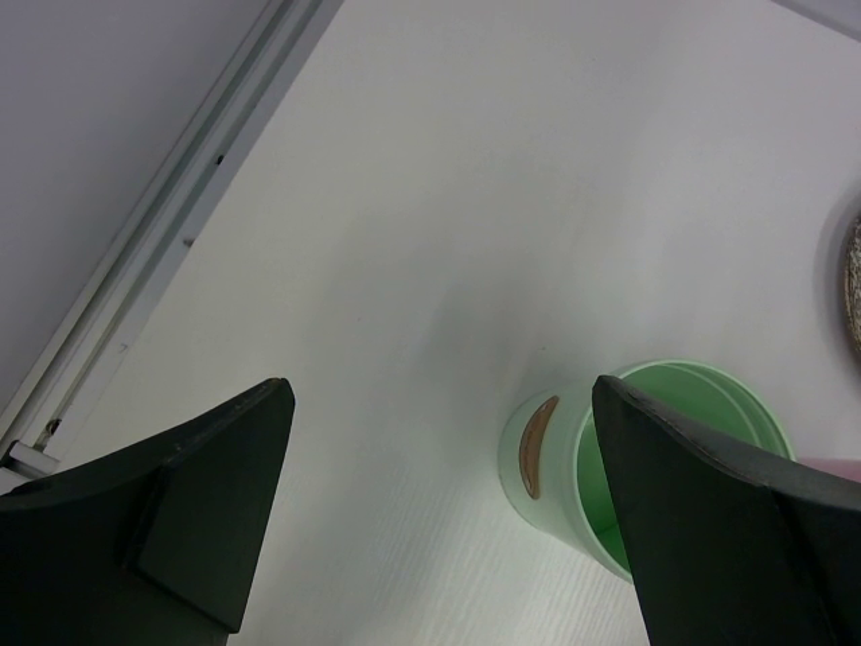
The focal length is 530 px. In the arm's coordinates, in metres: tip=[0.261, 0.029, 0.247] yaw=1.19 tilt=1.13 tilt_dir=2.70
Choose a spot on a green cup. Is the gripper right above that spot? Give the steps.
Green cup: at (552, 467)
Where the gripper would land: (404, 434)
Gap right in the image ≈ 0.067 m
Gap up in the image ≈ -0.022 m
Image right, in the arm's axes = (cos(yaw), sin(yaw)) = (cos(1.19), sin(1.19)) = (0.372, 0.928)
Image up, in the arm's axes = (-sin(yaw), cos(yaw)) = (-0.928, 0.372)
Move = gap right · image right + gap up · image up = 0.067 · (0.372, 0.928) + (-0.022) · (-0.928, 0.372) = (0.045, 0.054) m
Target = tip + move = (0.261, 0.029) + (0.045, 0.054) = (0.306, 0.083) m
Distance to move = √(0.045² + 0.054²) = 0.070 m
Lined up (within 0.02 m)? 0.070 ≥ 0.02, so no
